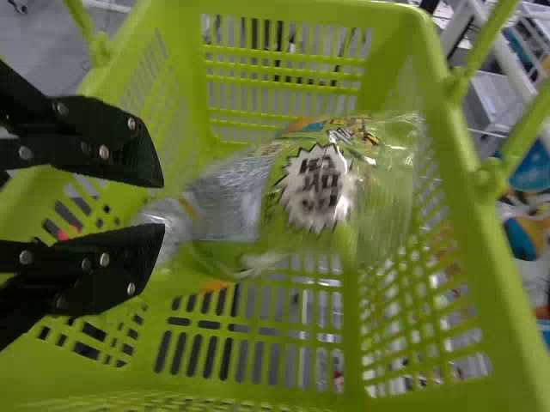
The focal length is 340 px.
Q1. For this image, is the spot at pixel column 534, row 161 less than 60 centimetres away from the camera?
[A] Yes
[B] No
A1. A

Q2. distance camera the spot at pixel column 116, row 280
[A] 25.5 centimetres
[B] 47.9 centimetres
[C] 13.5 centimetres
A2. C

Q3. The spot at pixel column 534, row 161 to the spot at pixel column 100, row 286, how far?
[A] 26.6 centimetres
[B] 15.6 centimetres
[C] 9.2 centimetres
[D] 45.3 centimetres
A3. D

Q4. Checking: how far is the spot at pixel column 523, row 200 from my camera right now?
[A] 39.4 centimetres
[B] 73.4 centimetres
A4. A

